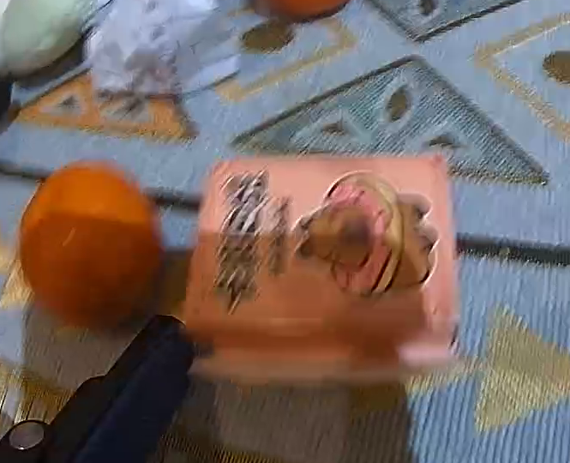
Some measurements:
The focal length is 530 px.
- How far from the camera would you say the surface at x=97, y=394 is? Answer in cm.
= 8.9
- Depth of the surface at x=141, y=377 from the viewer? Answer in cm.
= 9.6
- What distance separates the surface at x=97, y=394 from the surface at x=283, y=149? Answer in cm.
= 9.1
- is the surface at x=553, y=203 nearer to camera compared to the surface at x=495, y=434
= No
- how far apart the surface at x=482, y=62 and the surface at x=495, y=434
Answer in cm.
= 11.3
- I'm trying to figure out if the surface at x=482, y=62 or the surface at x=315, y=178 is closer to the camera. Which?
= surface at x=315, y=178
- How far is the surface at x=283, y=149 from me, looking through this camera? Answer in cm.
= 15.5
- Taking depth into account, what's the distance between the surface at x=315, y=178 and the surface at x=141, y=377? Answer in cm.
= 5.7
